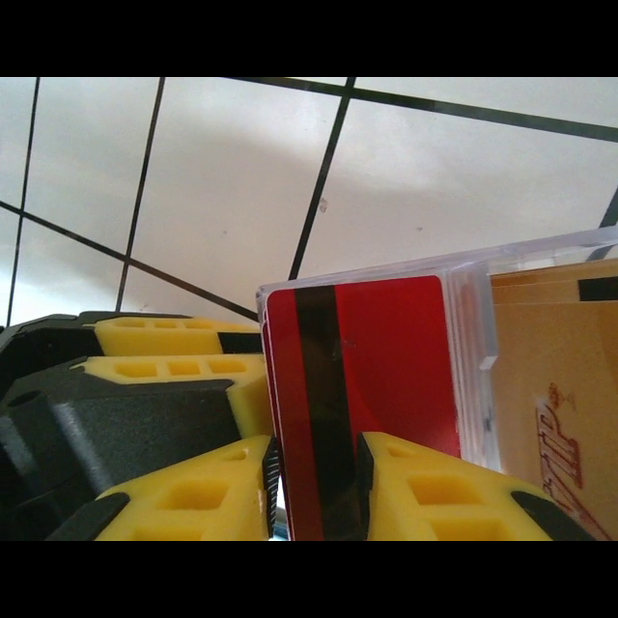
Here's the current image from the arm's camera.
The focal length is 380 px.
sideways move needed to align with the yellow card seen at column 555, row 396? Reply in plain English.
Estimate: 0.051 m right.
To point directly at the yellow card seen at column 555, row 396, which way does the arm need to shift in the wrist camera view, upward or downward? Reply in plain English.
Up.
